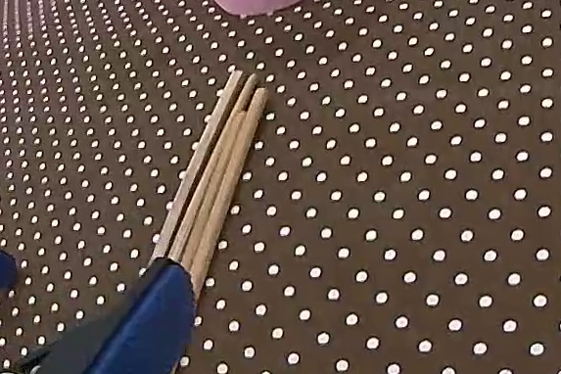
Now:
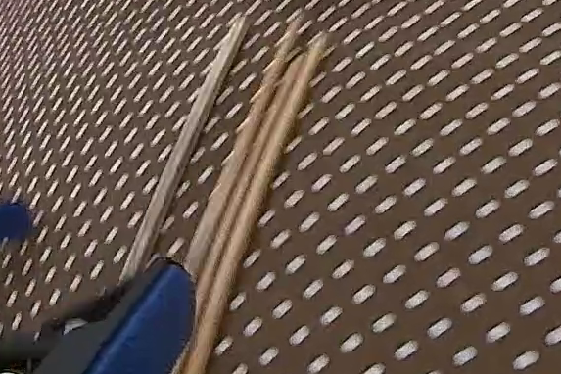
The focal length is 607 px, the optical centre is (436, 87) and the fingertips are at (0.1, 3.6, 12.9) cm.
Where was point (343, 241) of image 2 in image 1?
[306, 287]
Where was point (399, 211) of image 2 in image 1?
[360, 256]
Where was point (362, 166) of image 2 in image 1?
[323, 215]
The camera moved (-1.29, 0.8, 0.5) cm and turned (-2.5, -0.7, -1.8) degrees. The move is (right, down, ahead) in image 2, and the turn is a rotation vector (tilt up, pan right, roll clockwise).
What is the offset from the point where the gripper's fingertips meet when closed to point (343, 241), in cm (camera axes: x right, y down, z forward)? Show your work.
Same point in image 1: (306, 287)
Lens distortion: too large to triangulate
Depth ≈ 19.1 cm
Right of the camera ≈ -3.0 cm
Down from the camera ≈ 5.0 cm
From the fingertips = (right, down, depth) − fingertips = (-3.0, 5.0, 19.1) − (0.1, 3.6, 12.9) = (-3.1, 1.4, 6.2) cm
Between the fingers? no
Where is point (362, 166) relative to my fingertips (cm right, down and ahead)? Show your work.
Same point in image 1: (323, 215)
Lens distortion: small
With the camera's turn undone = (323, 215) rotated by (2.5, 0.7, 1.8) degrees = (328, 184)
Shift in x = 328 − 362 = -34 px
Pixels from centre = 328 − 436 = -108 px
Depth = (focal length × move right − pixels from centre × move ahead) / shift = (607 × (-1.29) − (-108) × 0.5) / (-34) = (-783.03 − (-54)) / (-34) = -729.03 / (-34) = 21.4 cm
Right of the camera = (x − centre x) × depth / focal length = (362 − 436) × 21.4 / 607 = -2.6 cm
Down from the camera = (y − centre y) × depth / focal length = (166 − 87) × 21.4 / 607 = 2.8 cm
From the fingertips = (right, down, depth) − fingertips = (-2.6, 2.8, 21.4) − (0.1, 3.6, 12.9) = (-2.7, -0.8, 8.5) cm
Between the fingers? no
